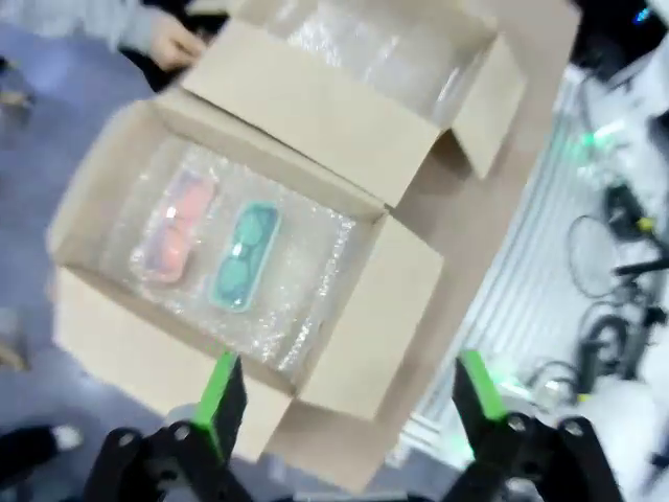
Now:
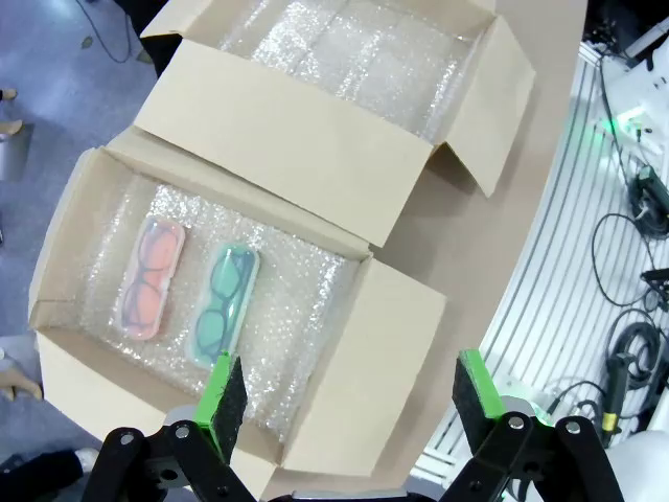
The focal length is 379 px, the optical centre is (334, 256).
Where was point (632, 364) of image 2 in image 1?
[603, 350]
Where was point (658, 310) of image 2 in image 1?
[627, 304]
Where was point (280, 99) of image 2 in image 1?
[318, 78]
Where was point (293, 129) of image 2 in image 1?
[327, 103]
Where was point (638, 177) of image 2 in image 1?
[612, 185]
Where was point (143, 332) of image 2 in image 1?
[168, 274]
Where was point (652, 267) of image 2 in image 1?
[622, 265]
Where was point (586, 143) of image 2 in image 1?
[567, 152]
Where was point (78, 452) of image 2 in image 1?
[54, 429]
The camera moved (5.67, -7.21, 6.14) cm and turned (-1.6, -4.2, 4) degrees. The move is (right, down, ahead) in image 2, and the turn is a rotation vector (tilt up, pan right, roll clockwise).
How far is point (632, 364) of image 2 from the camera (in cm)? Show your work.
Match in image 1: (603, 350)
Lens distortion: too large to triangulate
Depth ≈ 62.7 cm
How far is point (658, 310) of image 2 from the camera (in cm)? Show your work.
Match in image 1: (627, 304)
Lens distortion: too large to triangulate
Depth ≈ 64.6 cm
